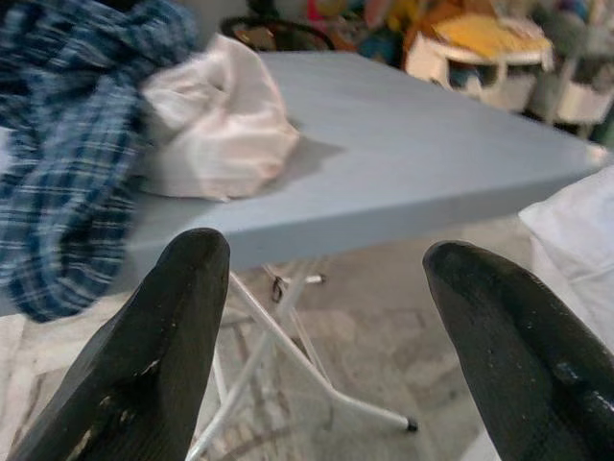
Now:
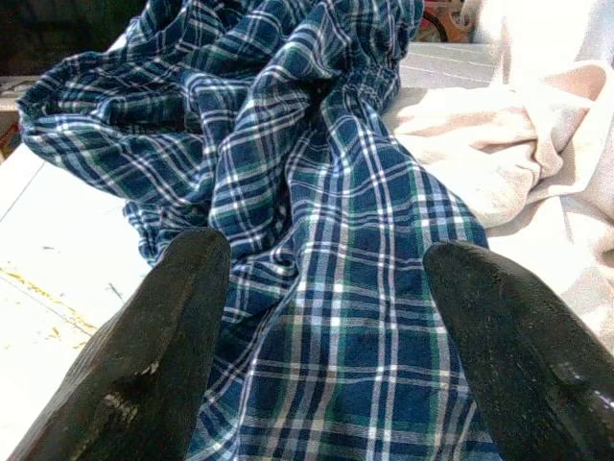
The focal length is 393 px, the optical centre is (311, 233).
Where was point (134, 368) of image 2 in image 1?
on the gripper
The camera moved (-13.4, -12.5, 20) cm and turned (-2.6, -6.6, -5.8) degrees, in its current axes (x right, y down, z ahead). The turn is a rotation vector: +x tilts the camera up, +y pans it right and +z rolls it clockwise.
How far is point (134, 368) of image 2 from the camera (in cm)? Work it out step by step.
Match in image 1: it moves with the camera, so can't triangulate
Depth by eye ≈ 5.8 cm
